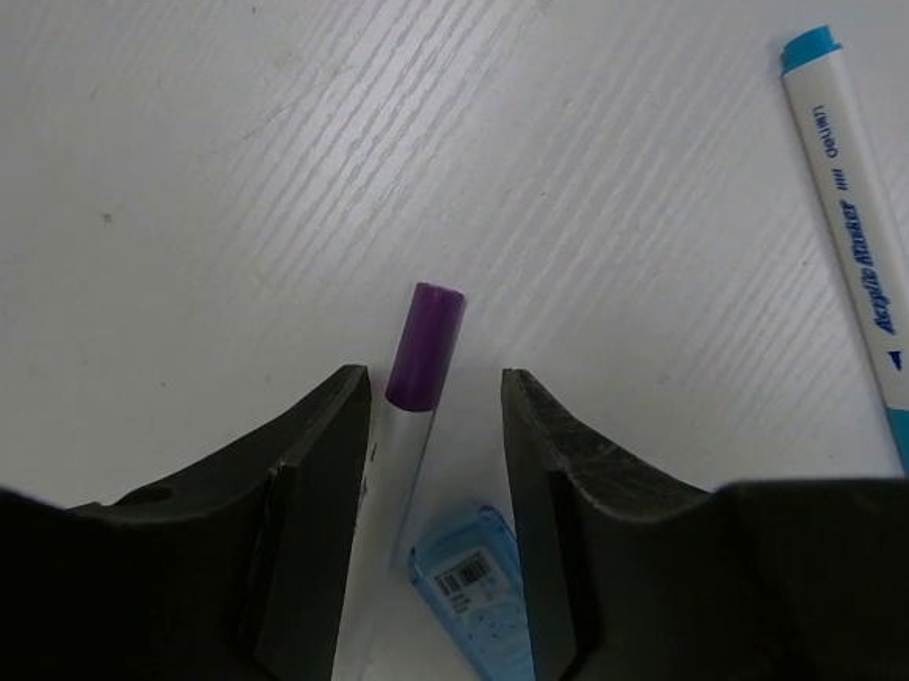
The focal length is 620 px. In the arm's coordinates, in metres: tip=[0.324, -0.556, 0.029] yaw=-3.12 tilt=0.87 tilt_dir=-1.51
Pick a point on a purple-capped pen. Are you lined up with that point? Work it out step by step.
Purple-capped pen: at (426, 339)
Where the gripper would land if lowered vertically: (432, 380)
Error right in the picture ≈ -0.002 m
Error up in the picture ≈ 0.010 m
Picture right, in the arm's axes = (cos(yaw), sin(yaw)) = (cos(-3.12), sin(-3.12)) = (-1.000, -0.022)
Picture up, in the arm's axes = (-sin(yaw), cos(yaw)) = (0.022, -1.000)
Move = error right × picture right + error up × picture up = -0.002 × (-1.000, -0.022) + 0.010 × (0.022, -1.000) = (0.002, -0.010) m
Goal = tip + move = (0.324, -0.556) + (0.002, -0.010) = (0.326, -0.566) m
Distance to move = √(0.002² + (-0.010)²) = 0.010 m
Lined up (within 0.02 m)? 0.010 < 0.02, so yes
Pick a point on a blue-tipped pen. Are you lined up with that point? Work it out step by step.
Blue-tipped pen: at (870, 258)
Where the gripper would land if lowered vertically: (432, 380)
Error right in the picture ≈ 0.102 m
Error up in the picture ≈ 0.029 m
Picture right, in the arm's axes = (cos(yaw), sin(yaw)) = (cos(-3.12), sin(-3.12)) = (-1.000, -0.022)
Picture up, in the arm's axes = (-sin(yaw), cos(yaw)) = (0.022, -1.000)
Move = error right × picture right + error up × picture up = 0.102 × (-1.000, -0.022) + 0.029 × (0.022, -1.000) = (-0.101, -0.031) m
Goal = tip + move = (0.324, -0.556) + (-0.101, -0.031) = (0.223, -0.587) m
Distance to move = √((-0.101)² + (-0.031)²) = 0.106 m
Lined up (within 0.02 m)? 0.106 ≥ 0.02, so no
